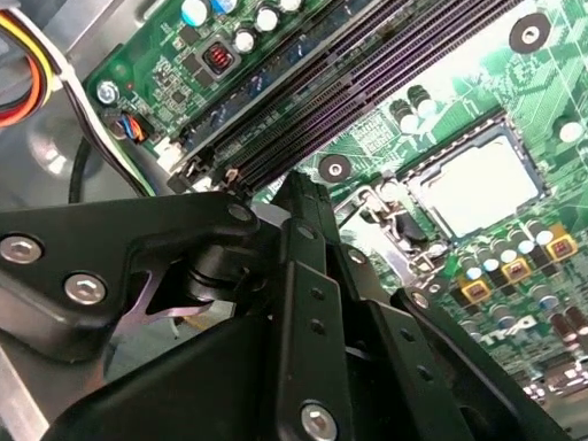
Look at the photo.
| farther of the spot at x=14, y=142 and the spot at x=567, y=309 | The spot at x=567, y=309 |
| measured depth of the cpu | 6.7 inches |
